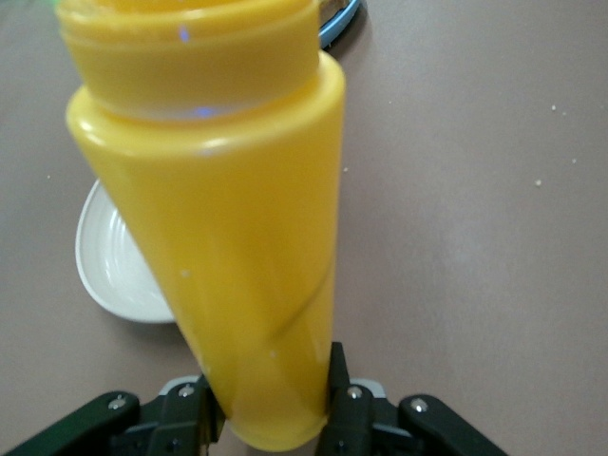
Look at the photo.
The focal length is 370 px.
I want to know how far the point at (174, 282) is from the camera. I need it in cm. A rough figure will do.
7cm.
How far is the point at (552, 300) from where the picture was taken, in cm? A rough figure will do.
17cm from the camera.
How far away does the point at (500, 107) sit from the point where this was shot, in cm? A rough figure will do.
Somewhere near 24cm.
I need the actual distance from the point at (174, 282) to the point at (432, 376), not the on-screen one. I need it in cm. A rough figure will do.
It comes to 14cm.
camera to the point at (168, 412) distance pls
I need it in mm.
Roughly 106mm.
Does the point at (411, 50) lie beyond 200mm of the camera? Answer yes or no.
Yes.
